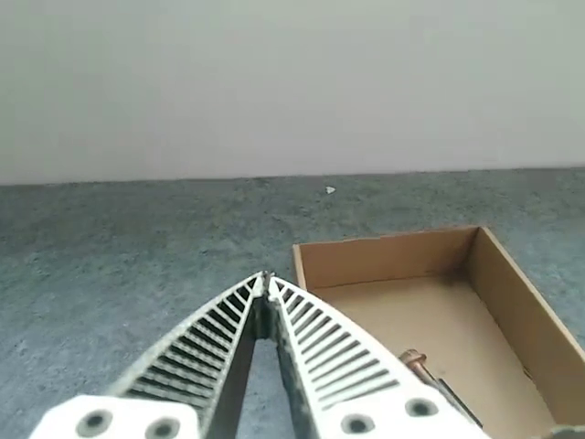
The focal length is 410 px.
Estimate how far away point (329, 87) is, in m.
0.42
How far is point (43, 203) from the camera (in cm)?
45.7
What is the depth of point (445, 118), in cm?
44.1
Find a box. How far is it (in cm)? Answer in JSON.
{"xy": [441, 293], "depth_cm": 33.2}
